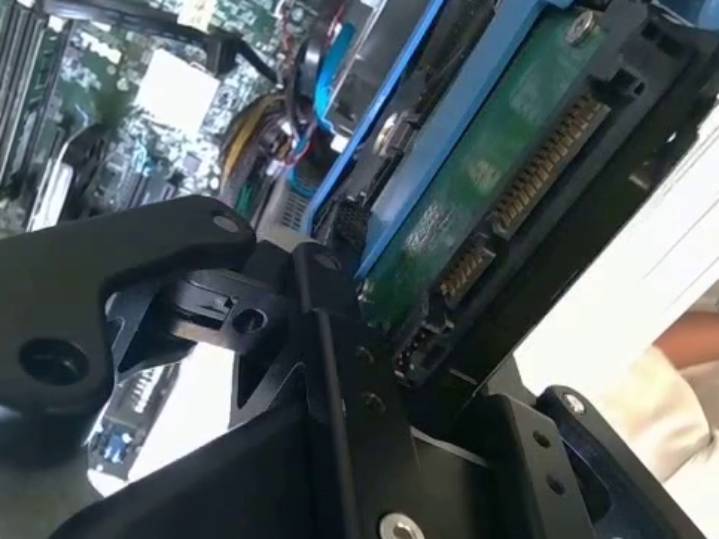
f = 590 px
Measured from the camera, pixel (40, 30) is 36.6 cm away.
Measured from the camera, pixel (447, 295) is 10.4 cm away.
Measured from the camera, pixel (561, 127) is 9.1 cm away.
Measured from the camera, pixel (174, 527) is 6.0 cm away.
